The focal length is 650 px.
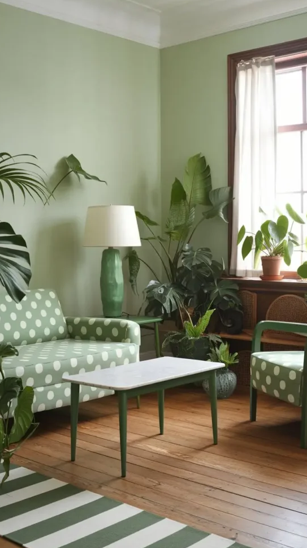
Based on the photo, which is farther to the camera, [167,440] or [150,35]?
[150,35]

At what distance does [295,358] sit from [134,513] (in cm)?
157

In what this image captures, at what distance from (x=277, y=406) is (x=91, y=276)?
5.77ft

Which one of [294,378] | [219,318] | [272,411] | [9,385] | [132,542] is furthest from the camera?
[219,318]

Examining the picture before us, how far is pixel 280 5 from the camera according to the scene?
16.1 ft

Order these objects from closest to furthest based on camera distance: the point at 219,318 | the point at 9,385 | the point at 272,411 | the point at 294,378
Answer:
1. the point at 9,385
2. the point at 294,378
3. the point at 272,411
4. the point at 219,318

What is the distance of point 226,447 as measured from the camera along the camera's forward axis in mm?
3544

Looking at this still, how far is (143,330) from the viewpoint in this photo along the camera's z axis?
18.7ft

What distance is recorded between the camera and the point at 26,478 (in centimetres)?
305

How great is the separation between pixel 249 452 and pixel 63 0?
350 cm

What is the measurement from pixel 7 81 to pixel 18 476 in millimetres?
2731

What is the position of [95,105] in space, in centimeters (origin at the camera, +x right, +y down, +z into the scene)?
(-46, -135, 518)

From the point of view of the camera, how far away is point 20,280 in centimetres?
277

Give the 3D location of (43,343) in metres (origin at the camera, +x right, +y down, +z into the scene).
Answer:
(-0.74, 0.47, 4.35)

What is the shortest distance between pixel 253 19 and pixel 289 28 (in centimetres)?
34

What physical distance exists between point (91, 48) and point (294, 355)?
2915mm

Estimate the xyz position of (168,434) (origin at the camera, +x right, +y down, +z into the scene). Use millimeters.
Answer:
(87, 950, 3830)

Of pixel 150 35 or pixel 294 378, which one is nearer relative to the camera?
pixel 294 378

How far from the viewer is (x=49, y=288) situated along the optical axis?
4.71 meters

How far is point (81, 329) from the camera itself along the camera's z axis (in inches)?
180

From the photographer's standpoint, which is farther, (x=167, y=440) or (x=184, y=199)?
(x=184, y=199)

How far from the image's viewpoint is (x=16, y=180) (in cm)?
341

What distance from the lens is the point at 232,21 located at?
17.0 feet
